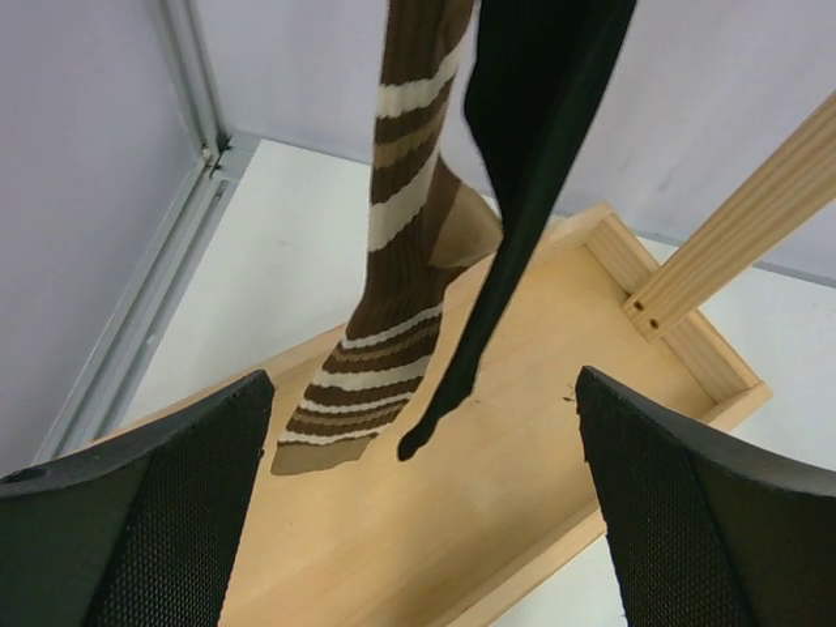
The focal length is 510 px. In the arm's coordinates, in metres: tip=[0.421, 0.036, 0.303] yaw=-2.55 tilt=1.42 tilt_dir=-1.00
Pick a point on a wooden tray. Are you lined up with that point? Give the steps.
Wooden tray: pixel (549, 483)
Going straight down, the gripper lands at: (367, 528)
Gap right in the image ≈ 0.148 m
Gap up in the image ≈ 0.038 m
Image right, in the arm's axes = (cos(yaw), sin(yaw)) = (cos(-2.55), sin(-2.55)) = (-0.830, -0.558)
Image up, in the arm's axes = (-sin(yaw), cos(yaw)) = (0.558, -0.830)
Move = gap right × image right + gap up × image up = 0.148 × (-0.830, -0.558) + 0.038 × (0.558, -0.830) = (-0.102, -0.114) m
Target = tip + move = (0.421, 0.036) + (-0.102, -0.114) = (0.319, -0.078) m
Length of the move = √((-0.102)² + (-0.114)²) = 0.153 m
Lined up (within 0.02 m)? 0.153 ≥ 0.02, so no
